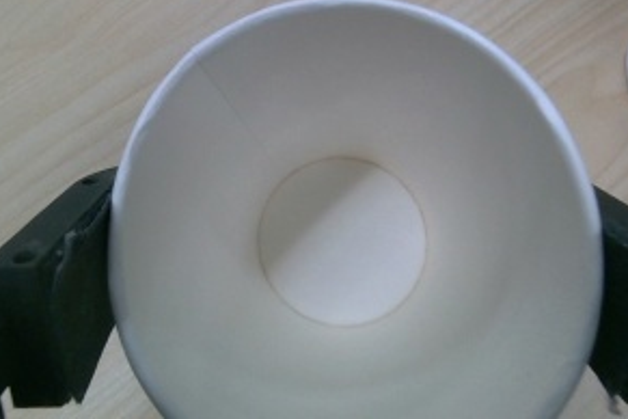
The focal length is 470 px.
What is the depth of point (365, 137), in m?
0.105
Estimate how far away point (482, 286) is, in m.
0.084
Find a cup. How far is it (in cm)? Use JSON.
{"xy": [355, 214], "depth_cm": 11.9}
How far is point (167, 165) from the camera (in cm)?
8.3
